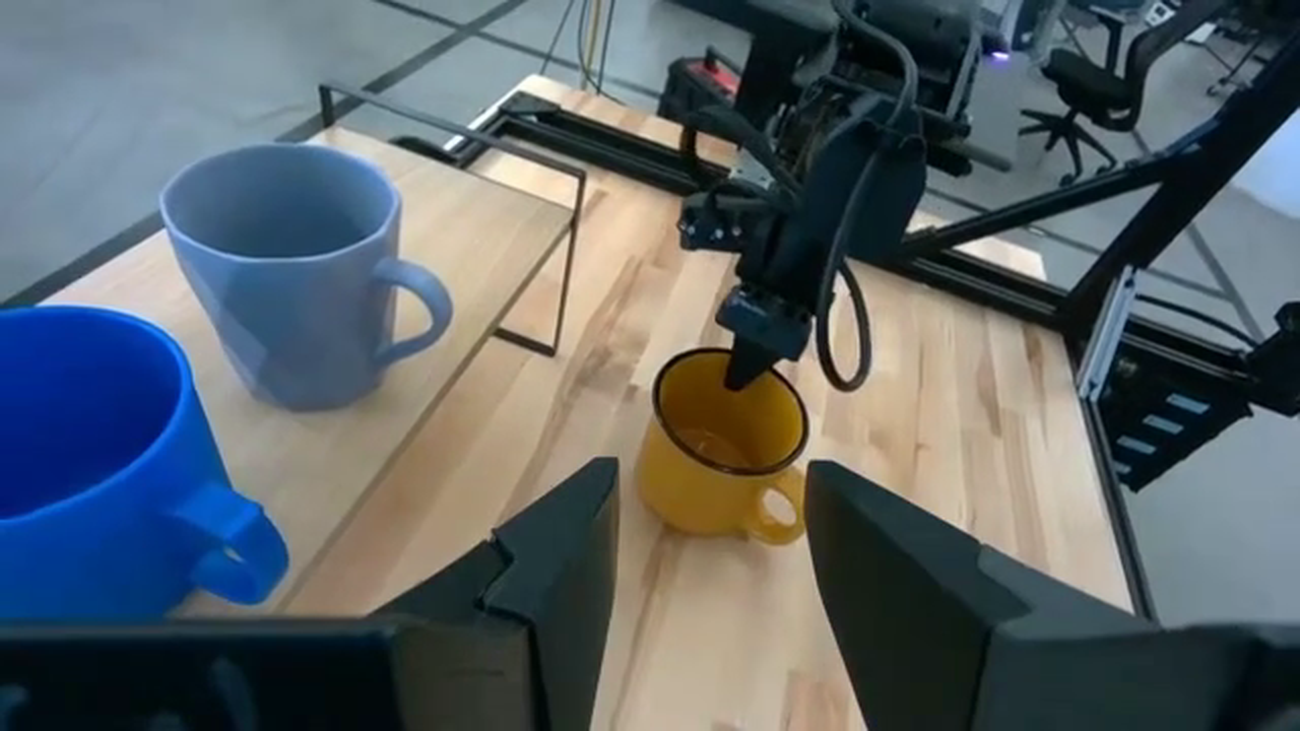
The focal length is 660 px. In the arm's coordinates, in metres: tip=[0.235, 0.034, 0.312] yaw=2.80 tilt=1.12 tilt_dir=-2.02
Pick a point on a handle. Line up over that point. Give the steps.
Handle: pixel (240, 569)
Spot straight below the gripper: below the picture
Offset right in the picture ~ -0.116 m
Offset up in the picture ~ 0.034 m
Picture right, in the arm's axes = (cos(yaw), sin(yaw)) = (cos(2.80), sin(2.80)) = (-0.942, 0.335)
Picture up, in the arm's axes = (-sin(yaw), cos(yaw)) = (-0.335, -0.942)
Move = offset right * picture right + offset up * picture up = -0.116 * (-0.942, 0.335) + 0.034 * (-0.335, -0.942) = (0.098, -0.071) m
New position = tip + move = (0.235, 0.034) + (0.098, -0.071) = (0.333, -0.037) m
Distance to move = sqrt(0.098**2 + (-0.071)**2) = 0.121 m
Lined up already (within 0.02 m)? 0.121 >= 0.02, so no
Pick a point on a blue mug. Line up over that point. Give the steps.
Blue mug: pixel (128, 524)
Spot straight below the gripper: below the picture
Offset right in the picture ~ -0.143 m
Offset up in the picture ~ 0.036 m
Picture right, in the arm's axes = (cos(yaw), sin(yaw)) = (cos(2.80), sin(2.80)) = (-0.942, 0.335)
Picture up, in the arm's axes = (-sin(yaw), cos(yaw)) = (-0.335, -0.942)
Move = offset right * picture right + offset up * picture up = -0.143 * (-0.942, 0.335) + 0.036 * (-0.335, -0.942) = (0.123, -0.082) m
New position = tip + move = (0.235, 0.034) + (0.123, -0.082) = (0.358, -0.048) m
Distance to move = sqrt(0.123**2 + (-0.082)**2) = 0.148 m
Lined up already (within 0.02 m)? 0.148 >= 0.02, so no
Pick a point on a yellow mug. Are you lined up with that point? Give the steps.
Yellow mug: pixel (724, 443)
Spot straight below the gripper: below the picture
Offset right in the picture ~ 0.118 m
Offset up in the picture ~ 0.274 m
Picture right, in the arm's axes = (cos(yaw), sin(yaw)) = (cos(2.80), sin(2.80)) = (-0.942, 0.335)
Picture up, in the arm's axes = (-sin(yaw), cos(yaw)) = (-0.335, -0.942)
Move = offset right * picture right + offset up * picture up = 0.118 * (-0.942, 0.335) + 0.274 * (-0.335, -0.942) = (-0.203, -0.219) m
New position = tip + move = (0.235, 0.034) + (-0.203, -0.219) = (0.032, -0.185) m
Distance to move = sqrt((-0.203)**2 + (-0.219)**2) = 0.299 m
Lined up (within 0.02 m)? 0.299 >= 0.02, so no
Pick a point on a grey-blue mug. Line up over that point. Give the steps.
Grey-blue mug: pixel (281, 212)
Spot straight below the gripper: below the picture
Offset right in the picture ~ -0.159 m
Offset up in the picture ~ 0.192 m
Picture right, in the arm's axes = (cos(yaw), sin(yaw)) = (cos(2.80), sin(2.80)) = (-0.942, 0.335)
Picture up, in the arm's axes = (-sin(yaw), cos(yaw)) = (-0.335, -0.942)
Move = offset right * picture right + offset up * picture up = -0.159 * (-0.942, 0.335) + 0.192 * (-0.335, -0.942) = (0.085, -0.234) m
New position = tip + move = (0.235, 0.034) + (0.085, -0.234) = (0.320, -0.200) m
Distance to move = sqrt(0.085**2 + (-0.234)**2) = 0.249 m
Lined up already (within 0.02 m)? 0.249 >= 0.02, so no
